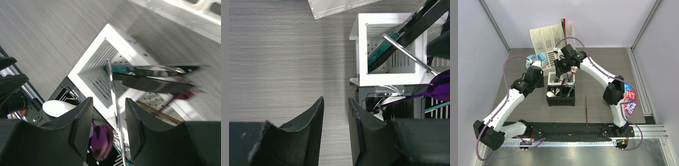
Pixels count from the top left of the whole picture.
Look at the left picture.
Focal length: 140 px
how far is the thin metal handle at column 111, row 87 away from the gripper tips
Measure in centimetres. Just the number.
4.7
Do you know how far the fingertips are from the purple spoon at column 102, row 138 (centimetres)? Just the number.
5.9
